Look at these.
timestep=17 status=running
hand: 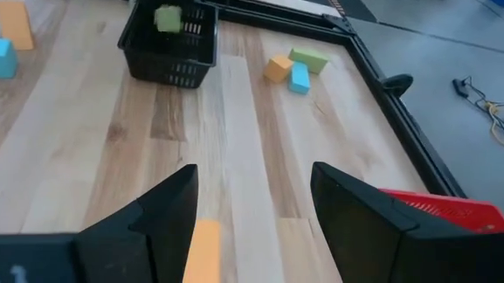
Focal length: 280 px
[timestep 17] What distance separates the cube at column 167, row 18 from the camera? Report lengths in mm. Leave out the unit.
392

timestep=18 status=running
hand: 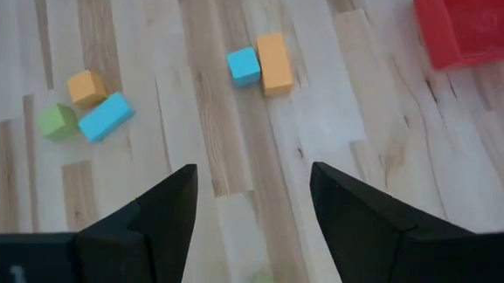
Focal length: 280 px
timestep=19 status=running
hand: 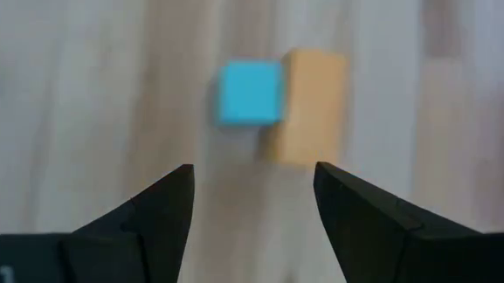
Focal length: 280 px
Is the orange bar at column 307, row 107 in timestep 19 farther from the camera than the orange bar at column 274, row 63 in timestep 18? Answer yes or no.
No

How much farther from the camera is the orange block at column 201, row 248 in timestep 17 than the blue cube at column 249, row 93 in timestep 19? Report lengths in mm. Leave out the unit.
80

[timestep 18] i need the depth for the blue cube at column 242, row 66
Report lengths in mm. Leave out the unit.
302

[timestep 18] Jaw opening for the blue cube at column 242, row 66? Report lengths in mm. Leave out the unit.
32

